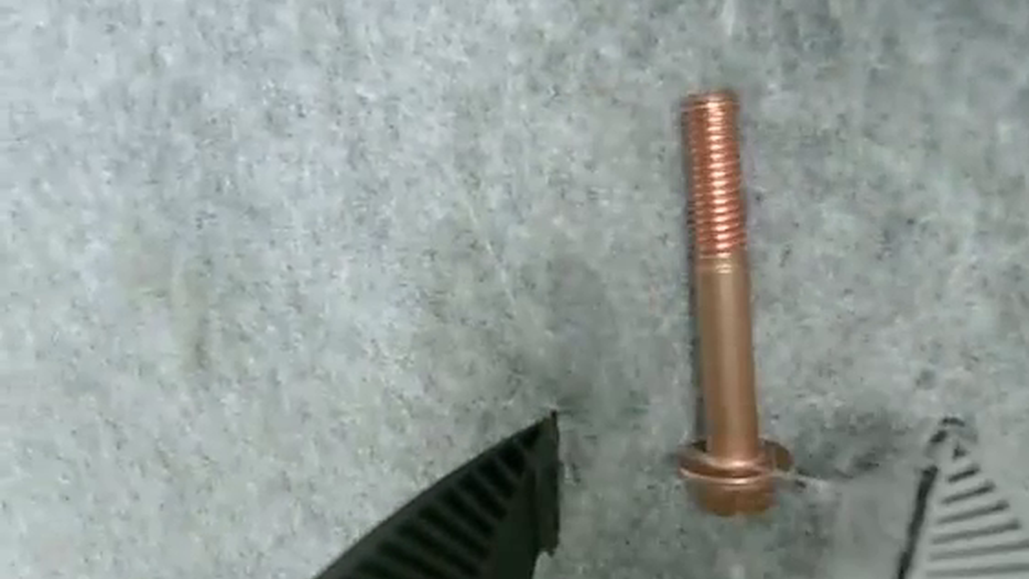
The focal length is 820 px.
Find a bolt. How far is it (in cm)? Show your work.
Location: (718, 292)
Edge pixels: (735, 98), (735, 513)
Apparent span = 513 − 98 = 415 px
Actual span ≈ 8.0 cm
Distance from the camera = focal length × actual span / apparent span = 820 × 8.0 / 415 = 15.8 cm
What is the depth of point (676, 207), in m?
0.16
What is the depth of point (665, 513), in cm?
18.7
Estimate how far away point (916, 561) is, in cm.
9.4
